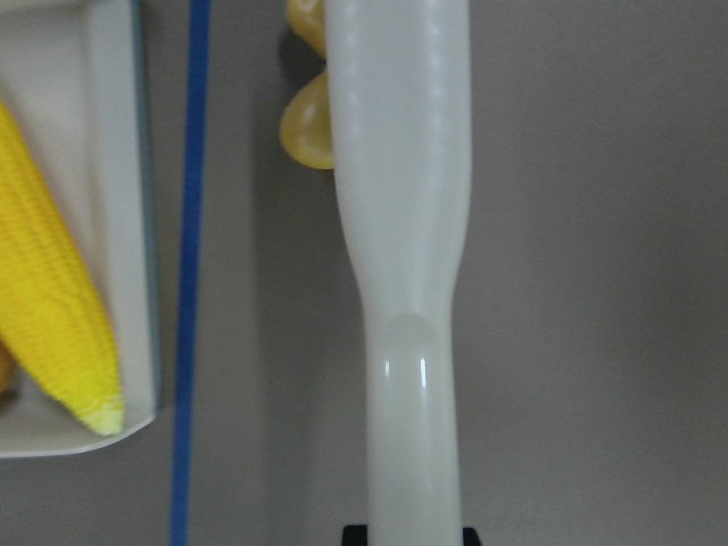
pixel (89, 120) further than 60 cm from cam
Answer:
No.
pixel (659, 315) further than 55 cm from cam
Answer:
No.
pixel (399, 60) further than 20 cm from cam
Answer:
No.
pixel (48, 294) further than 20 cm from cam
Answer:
Yes.
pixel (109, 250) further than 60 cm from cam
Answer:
No.
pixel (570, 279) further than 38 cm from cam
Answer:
No.
